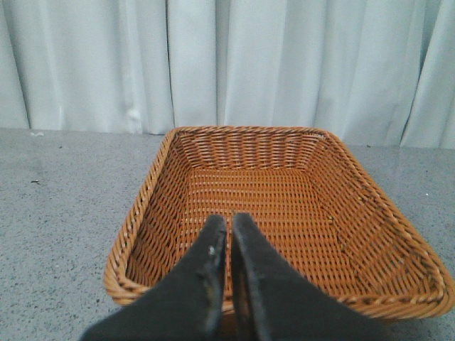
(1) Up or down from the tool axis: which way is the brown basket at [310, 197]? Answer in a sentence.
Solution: It's down in the gripper's frame.
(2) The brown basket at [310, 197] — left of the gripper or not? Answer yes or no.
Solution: no
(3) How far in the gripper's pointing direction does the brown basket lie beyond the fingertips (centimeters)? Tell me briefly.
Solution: 30.4 centimeters or so.
